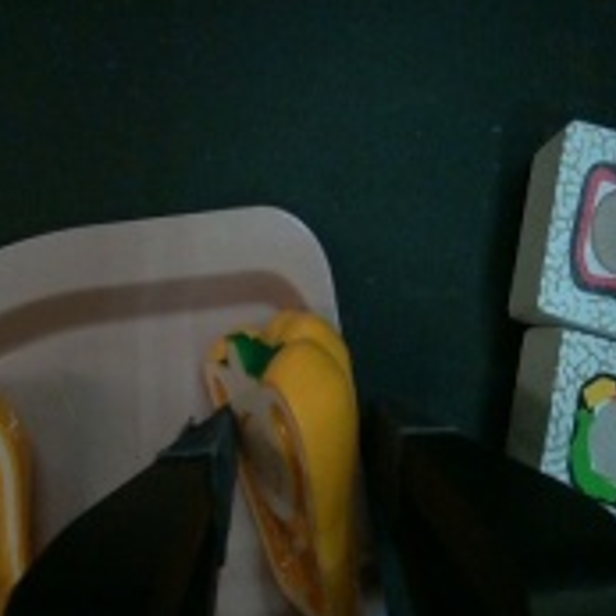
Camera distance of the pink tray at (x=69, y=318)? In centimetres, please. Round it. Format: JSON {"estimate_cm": 15}
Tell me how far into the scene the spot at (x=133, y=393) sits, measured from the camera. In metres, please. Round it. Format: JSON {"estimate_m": 0.16}
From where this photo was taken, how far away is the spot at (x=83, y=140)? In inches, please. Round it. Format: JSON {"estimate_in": 6}
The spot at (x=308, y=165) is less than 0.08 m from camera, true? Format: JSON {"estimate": false}
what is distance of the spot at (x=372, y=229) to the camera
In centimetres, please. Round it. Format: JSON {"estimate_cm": 17}
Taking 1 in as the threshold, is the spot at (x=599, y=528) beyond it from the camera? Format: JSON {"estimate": true}
